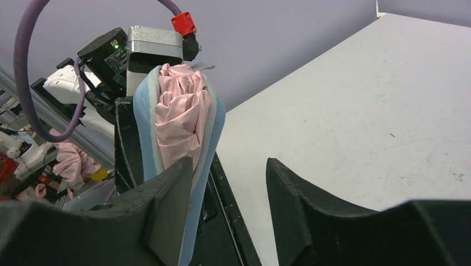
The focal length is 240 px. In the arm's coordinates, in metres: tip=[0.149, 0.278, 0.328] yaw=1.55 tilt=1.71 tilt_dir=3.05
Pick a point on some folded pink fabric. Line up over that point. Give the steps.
Folded pink fabric: pixel (180, 111)
Spot straight below the gripper: below the picture
Offset right in the picture ≈ -0.011 m
Offset up in the picture ≈ 0.012 m
Picture right, in the arm's axes = (cos(yaw), sin(yaw)) = (cos(1.55), sin(1.55)) = (0.021, 1.000)
Picture up, in the arm's axes = (-sin(yaw), cos(yaw)) = (-1.000, 0.021)
Move = offset right * picture right + offset up * picture up = -0.011 * (0.021, 1.000) + 0.012 * (-1.000, 0.021) = (-0.012, -0.011) m
Goal = tip + move = (0.149, 0.278) + (-0.012, -0.011) = (0.137, 0.267) m
Length of the move = sqrt((-0.012)^2 + (-0.011)^2) = 0.016 m
Lined up before the move (within 0.02 m)? 0.016 < 0.02, so yes
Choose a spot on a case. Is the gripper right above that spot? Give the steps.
Case: pixel (206, 145)
Spot straight below the gripper: below the picture
Offset right in the picture ≈ -0.012 m
Offset up in the picture ≈ 0.014 m
Picture right, in the arm's axes = (cos(yaw), sin(yaw)) = (cos(1.55), sin(1.55)) = (0.021, 1.000)
Picture up, in the arm's axes = (-sin(yaw), cos(yaw)) = (-1.000, 0.021)
Move = offset right * picture right + offset up * picture up = -0.012 * (0.021, 1.000) + 0.014 * (-1.000, 0.021) = (-0.014, -0.012) m
Goal = tip + move = (0.149, 0.278) + (-0.014, -0.012) = (0.135, 0.266) m
Length of the move = sqrt((-0.014)^2 + (-0.012)^2) = 0.018 m
Lined up (within 0.02 m)? 0.018 < 0.02, so yes
